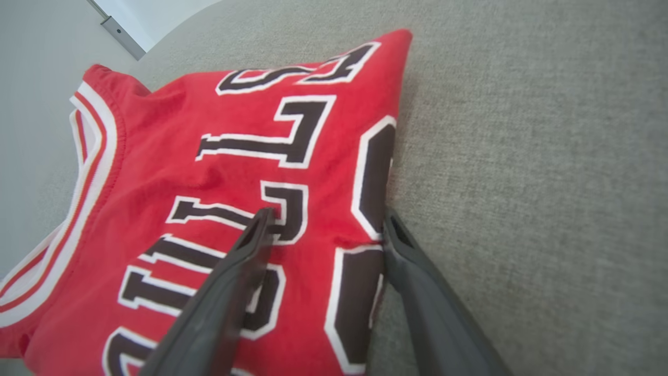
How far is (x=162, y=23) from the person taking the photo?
770 millimetres

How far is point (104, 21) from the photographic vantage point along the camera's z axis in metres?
0.731

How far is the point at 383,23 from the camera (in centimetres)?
13.9

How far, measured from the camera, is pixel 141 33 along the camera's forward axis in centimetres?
80.8
